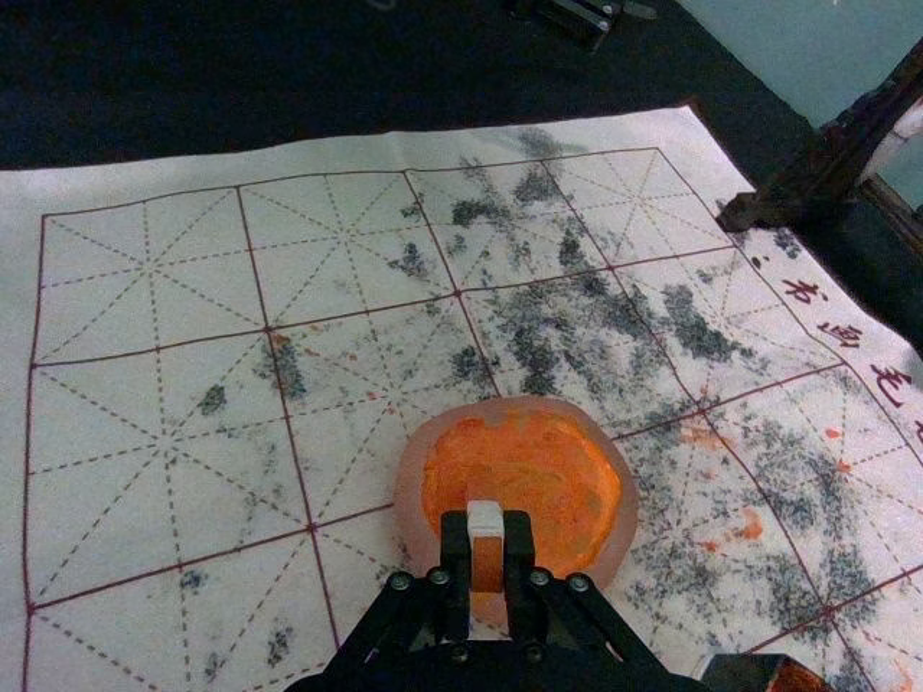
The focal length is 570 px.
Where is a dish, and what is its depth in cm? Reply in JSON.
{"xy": [420, 498], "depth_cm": 22.1}
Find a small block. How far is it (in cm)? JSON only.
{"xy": [486, 524], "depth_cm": 14.8}
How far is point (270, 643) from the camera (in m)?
0.200
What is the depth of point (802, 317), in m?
0.337
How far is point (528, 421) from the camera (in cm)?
25.0
